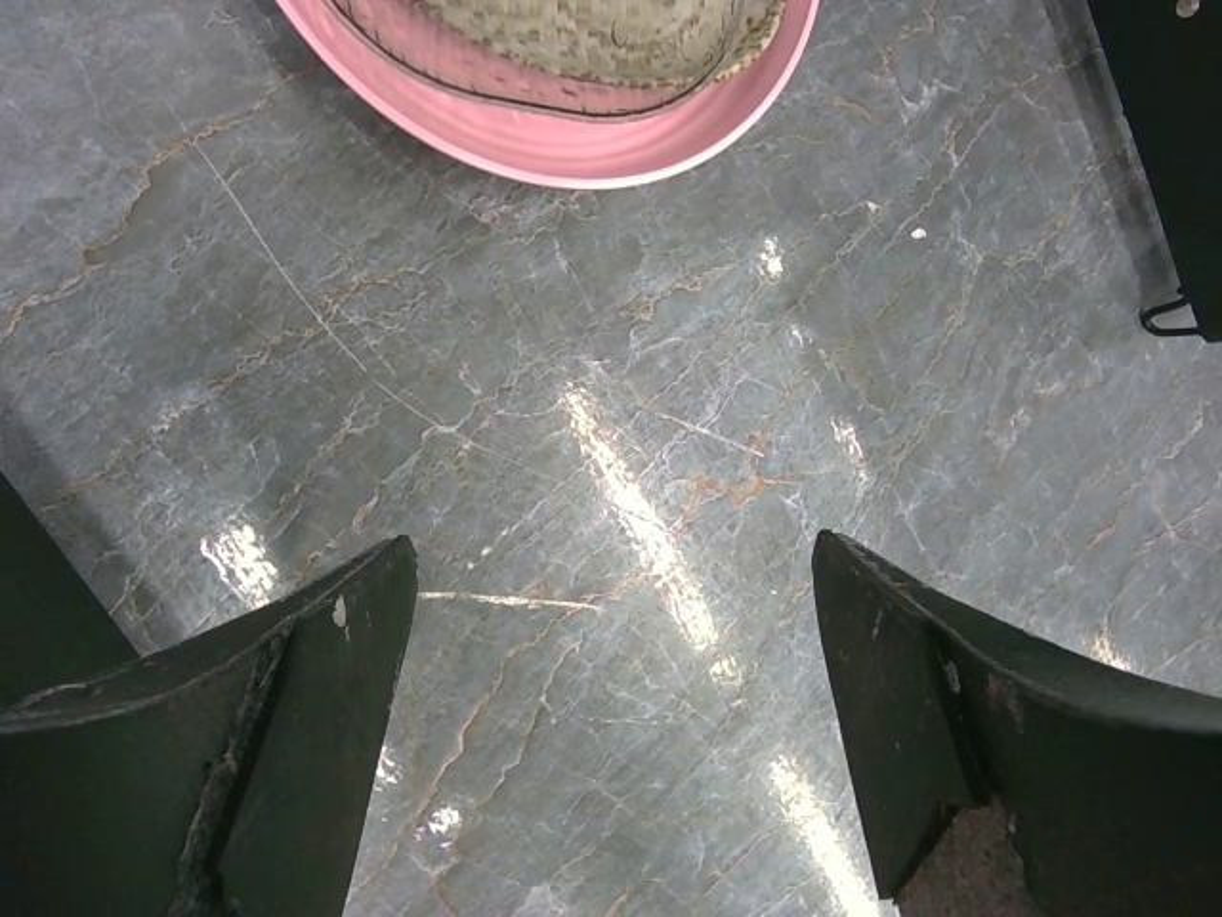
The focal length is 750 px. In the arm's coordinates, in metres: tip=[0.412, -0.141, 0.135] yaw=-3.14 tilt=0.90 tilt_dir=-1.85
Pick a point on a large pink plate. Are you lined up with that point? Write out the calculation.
Large pink plate: at (531, 148)
Where the gripper would land, going straight down: (501, 505)
Error right in the picture: about 0.005 m
Error up in the picture: about 0.116 m
Picture right, in the arm's axes = (cos(yaw), sin(yaw)) = (cos(-3.14), sin(-3.14)) = (-1.000, -0.002)
Picture up, in the arm's axes = (-sin(yaw), cos(yaw)) = (0.002, -1.000)
Move = error right * picture right + error up * picture up = 0.005 * (-1.000, -0.002) + 0.116 * (0.002, -1.000) = (-0.005, -0.116) m
Target = tip + move = (0.412, -0.141) + (-0.005, -0.116) = (0.407, -0.257) m
Distance to move = sqrt((-0.005)^2 + (-0.116)^2) = 0.116 m
Lined up (within 0.02 m)? 0.116 >= 0.02, so no
